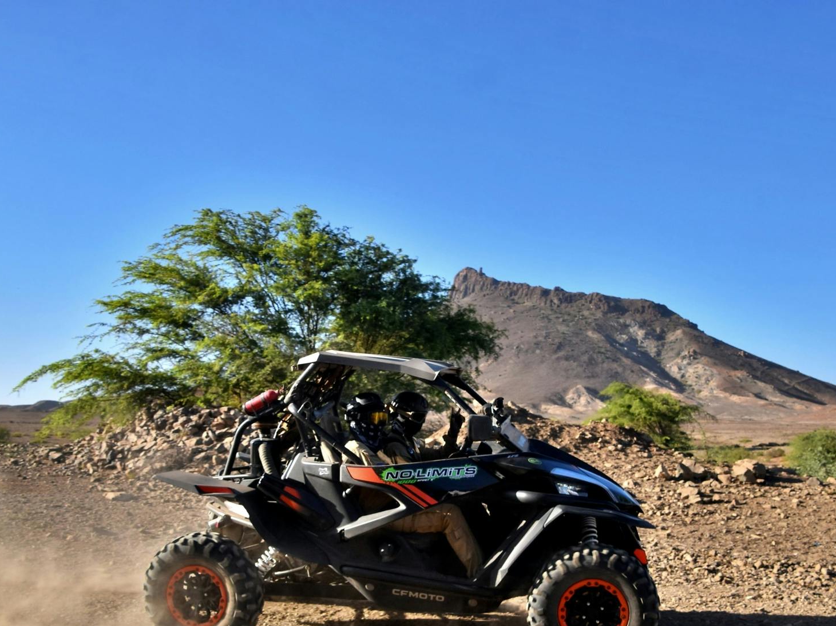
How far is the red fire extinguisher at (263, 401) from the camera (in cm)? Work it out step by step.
Edges: (242, 411), (280, 392)
Actual size ≈ 34.7 cm
Size in the image = √((280 - 242)² + (411 - 392)²) = 42 px
Focal length ≈ 830 px
Depth = focal length · actual size / size in the image = 830 · 34.7 / 42 = 685.7 cm
